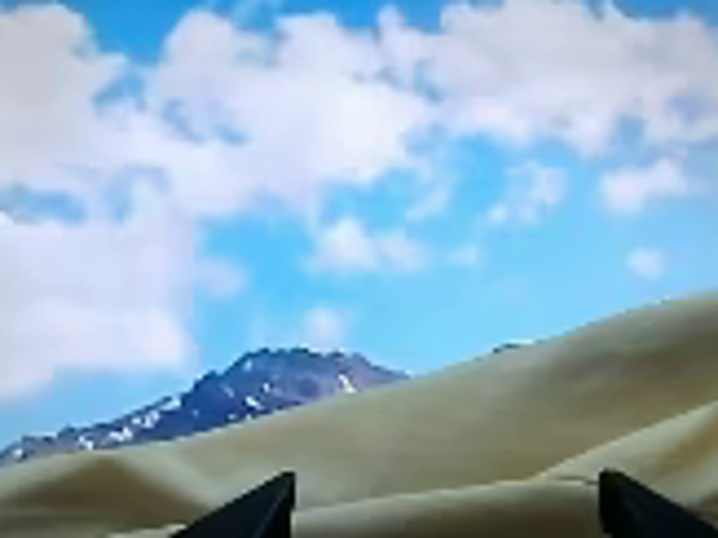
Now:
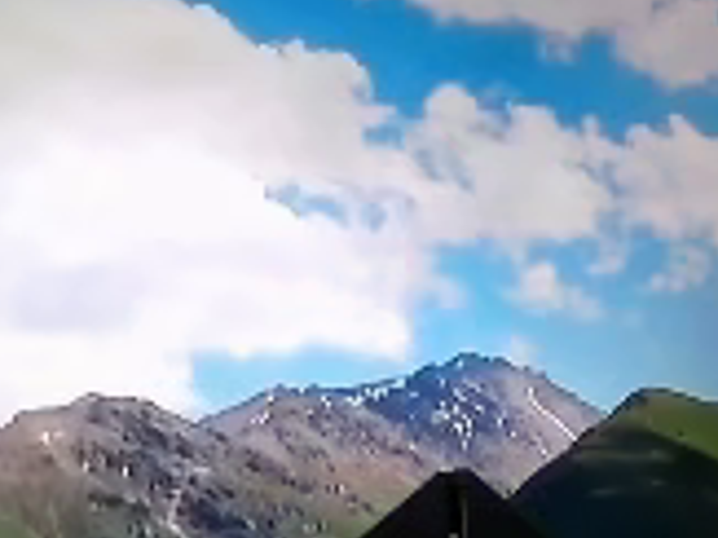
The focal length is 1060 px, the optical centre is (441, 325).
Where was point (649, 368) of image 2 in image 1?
[506, 315]
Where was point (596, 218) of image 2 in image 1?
[407, 140]
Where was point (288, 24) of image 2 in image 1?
out of view
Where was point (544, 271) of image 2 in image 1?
[345, 221]
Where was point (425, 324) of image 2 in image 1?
[203, 320]
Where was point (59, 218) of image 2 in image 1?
out of view
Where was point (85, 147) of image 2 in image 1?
out of view
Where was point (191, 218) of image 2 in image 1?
out of view
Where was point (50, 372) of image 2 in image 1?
out of view
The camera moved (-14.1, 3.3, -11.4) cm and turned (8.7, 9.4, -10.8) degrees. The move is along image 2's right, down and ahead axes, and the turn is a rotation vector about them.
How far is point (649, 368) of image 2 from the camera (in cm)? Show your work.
In image 1: (506, 315)
Lens distortion: small
Corrected for the turn = (506, 315) rotated by (-8.7, -9.4, 10.8) degrees = (317, 473)
Shift in x = 317 - 649 = -332 px
Pixels from centre = 317 - 441 = -124 px
Depth = (focal length × move right - pixels from centre × move ahead) / shift = (1060 × (-14.1) - (-124) × (-11.4)) / (-332) = (-14946 - 1413.6) / (-332) = -16359.6 / (-332) = 49.3 cm
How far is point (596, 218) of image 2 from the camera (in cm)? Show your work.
In image 1: (407, 140)
Lens distortion: small
Corrected for the turn = (407, 140) rotated by (-8.7, -9.4, 10.8) degrees = (254, 281)
Shift in x = 254 - 596 = -342 px
Pixels from centre = 254 - 441 = -187 px
Depth = (focal length × move right - pixels from centre × move ahead) / shift = (1060 × (-14.1) - (-187) × (-11.4)) / (-342) = (-14946 - 2131.8) / (-342) = -17077.8 / (-342) = 49.9 cm
